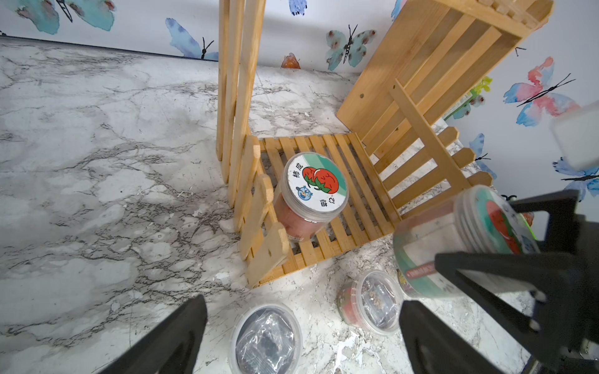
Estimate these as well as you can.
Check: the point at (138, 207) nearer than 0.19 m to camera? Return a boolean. false
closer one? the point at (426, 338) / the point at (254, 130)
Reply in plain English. Of the point at (426, 338) and the point at (254, 130), the camera is closer to the point at (426, 338).
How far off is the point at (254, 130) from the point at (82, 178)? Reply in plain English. The point at (254, 130) lies at a distance from the point at (82, 178) of about 0.241 m.
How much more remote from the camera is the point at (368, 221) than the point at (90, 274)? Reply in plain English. The range offset of the point at (368, 221) beyond the point at (90, 274) is 0.134 m.
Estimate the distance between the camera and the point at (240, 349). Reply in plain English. The picture puts the point at (240, 349) at a depth of 0.188 m.
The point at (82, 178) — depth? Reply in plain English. Along the camera's viewing axis, the point at (82, 178) is 0.257 m out.
